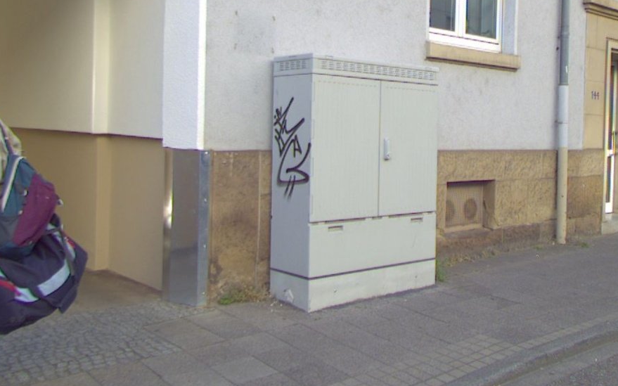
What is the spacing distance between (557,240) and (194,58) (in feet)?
16.4

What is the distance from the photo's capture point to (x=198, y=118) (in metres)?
5.19

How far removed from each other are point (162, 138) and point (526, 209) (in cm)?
426

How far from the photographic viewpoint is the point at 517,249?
7507 millimetres

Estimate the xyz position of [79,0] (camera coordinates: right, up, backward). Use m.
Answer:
(-2.11, 1.71, -6.54)

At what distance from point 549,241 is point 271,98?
4.19 meters

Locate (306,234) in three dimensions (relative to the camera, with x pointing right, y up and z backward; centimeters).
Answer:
(0, -29, -522)

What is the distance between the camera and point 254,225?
5.47 meters

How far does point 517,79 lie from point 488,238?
5.64ft

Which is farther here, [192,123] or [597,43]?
[597,43]

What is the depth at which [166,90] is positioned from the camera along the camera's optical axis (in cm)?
538

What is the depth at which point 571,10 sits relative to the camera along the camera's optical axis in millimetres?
7955

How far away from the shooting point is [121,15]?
20.1 ft

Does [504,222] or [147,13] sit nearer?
[147,13]

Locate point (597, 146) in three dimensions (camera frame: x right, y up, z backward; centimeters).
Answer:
(368, 56, -861)

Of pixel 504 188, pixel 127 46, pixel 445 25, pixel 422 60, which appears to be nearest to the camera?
pixel 127 46

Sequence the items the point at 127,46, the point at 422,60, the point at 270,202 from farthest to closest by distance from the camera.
the point at 422,60 > the point at 127,46 > the point at 270,202

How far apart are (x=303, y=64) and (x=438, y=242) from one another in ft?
8.37

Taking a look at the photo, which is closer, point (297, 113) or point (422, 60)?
point (297, 113)

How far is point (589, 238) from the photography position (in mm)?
8305

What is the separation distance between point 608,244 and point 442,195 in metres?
2.56

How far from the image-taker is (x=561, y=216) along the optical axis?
8.08 m

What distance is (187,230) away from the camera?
17.4 ft
